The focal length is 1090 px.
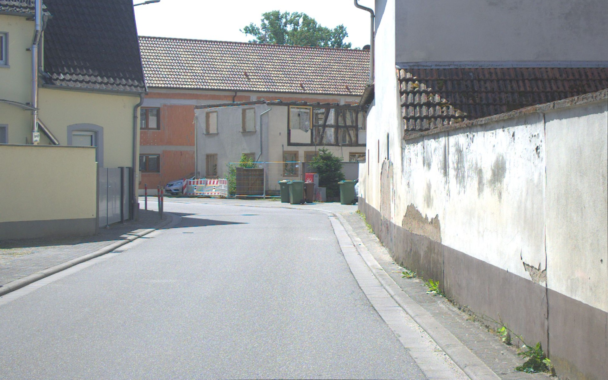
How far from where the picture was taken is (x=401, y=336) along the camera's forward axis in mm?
10227

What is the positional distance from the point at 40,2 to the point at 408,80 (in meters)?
17.1

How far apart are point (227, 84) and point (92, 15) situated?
3787cm

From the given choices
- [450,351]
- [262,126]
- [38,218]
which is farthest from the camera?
[262,126]

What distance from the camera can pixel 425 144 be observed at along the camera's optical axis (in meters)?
14.7

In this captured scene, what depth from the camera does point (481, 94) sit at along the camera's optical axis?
16562 millimetres

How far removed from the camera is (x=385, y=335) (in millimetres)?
10284

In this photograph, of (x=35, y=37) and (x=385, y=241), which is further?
(x=35, y=37)

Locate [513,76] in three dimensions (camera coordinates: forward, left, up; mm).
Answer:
(16913, -3303, 1701)

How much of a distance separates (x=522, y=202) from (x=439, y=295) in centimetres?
425

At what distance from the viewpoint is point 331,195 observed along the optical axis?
5248 centimetres

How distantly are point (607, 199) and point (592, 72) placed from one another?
1088cm

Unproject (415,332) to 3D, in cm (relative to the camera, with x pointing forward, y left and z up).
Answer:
(1048, -110, -140)

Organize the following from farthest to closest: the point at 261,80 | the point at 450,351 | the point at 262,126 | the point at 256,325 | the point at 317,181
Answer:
the point at 261,80
the point at 262,126
the point at 317,181
the point at 256,325
the point at 450,351

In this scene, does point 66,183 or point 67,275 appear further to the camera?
point 66,183

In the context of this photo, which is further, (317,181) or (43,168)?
(317,181)

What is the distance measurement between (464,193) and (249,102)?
5128cm

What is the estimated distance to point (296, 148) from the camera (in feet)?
199

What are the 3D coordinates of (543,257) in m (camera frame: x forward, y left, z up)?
(8.21, -1.83, -0.54)

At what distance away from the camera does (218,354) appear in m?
9.01

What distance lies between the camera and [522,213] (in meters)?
8.88

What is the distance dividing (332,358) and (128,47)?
25.9 m

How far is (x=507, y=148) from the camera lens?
31.0 feet
